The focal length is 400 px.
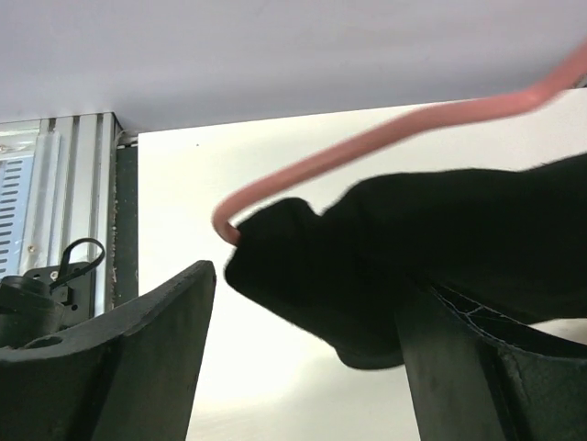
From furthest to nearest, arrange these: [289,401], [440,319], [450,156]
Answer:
1. [450,156]
2. [289,401]
3. [440,319]

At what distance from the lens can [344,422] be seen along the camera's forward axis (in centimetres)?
37.2

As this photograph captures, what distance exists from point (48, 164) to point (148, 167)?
0.388 feet

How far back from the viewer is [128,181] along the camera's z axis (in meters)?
0.498

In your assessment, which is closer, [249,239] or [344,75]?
[249,239]

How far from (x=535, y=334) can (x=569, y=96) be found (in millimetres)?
651

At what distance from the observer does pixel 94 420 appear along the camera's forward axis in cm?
6.6

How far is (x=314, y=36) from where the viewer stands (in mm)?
480

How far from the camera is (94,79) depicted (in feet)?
1.583

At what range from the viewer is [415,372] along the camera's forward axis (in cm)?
11.5

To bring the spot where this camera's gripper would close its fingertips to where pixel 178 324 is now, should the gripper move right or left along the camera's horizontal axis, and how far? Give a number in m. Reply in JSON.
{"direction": "left", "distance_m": 0.033}

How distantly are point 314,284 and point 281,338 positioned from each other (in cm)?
30.5

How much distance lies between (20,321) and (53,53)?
31.6 cm

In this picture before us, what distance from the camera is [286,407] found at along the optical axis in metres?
0.377

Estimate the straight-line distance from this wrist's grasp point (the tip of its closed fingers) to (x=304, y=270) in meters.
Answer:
0.033

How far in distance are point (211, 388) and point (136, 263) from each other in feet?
0.527

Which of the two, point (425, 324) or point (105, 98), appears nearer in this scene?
point (425, 324)

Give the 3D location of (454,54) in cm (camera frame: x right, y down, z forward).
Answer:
(22.3, -22.9, 54.1)

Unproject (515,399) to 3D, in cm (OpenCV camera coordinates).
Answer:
(3.4, 2.8, 6.0)

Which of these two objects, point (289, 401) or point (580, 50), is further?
point (580, 50)

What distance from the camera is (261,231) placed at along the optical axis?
11.3 cm

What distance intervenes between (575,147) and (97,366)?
64.2 centimetres

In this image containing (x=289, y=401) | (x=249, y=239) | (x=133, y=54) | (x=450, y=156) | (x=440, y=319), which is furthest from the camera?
(x=450, y=156)

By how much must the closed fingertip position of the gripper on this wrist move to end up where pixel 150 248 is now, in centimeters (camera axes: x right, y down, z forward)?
(-16.2, 1.4, 29.8)

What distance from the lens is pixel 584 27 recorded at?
1.765 ft

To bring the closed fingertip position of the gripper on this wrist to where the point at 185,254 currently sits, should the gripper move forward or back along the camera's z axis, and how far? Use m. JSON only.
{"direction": "forward", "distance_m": 0.297}

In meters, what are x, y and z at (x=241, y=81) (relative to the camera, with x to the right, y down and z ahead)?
(-0.068, -0.182, 0.522)
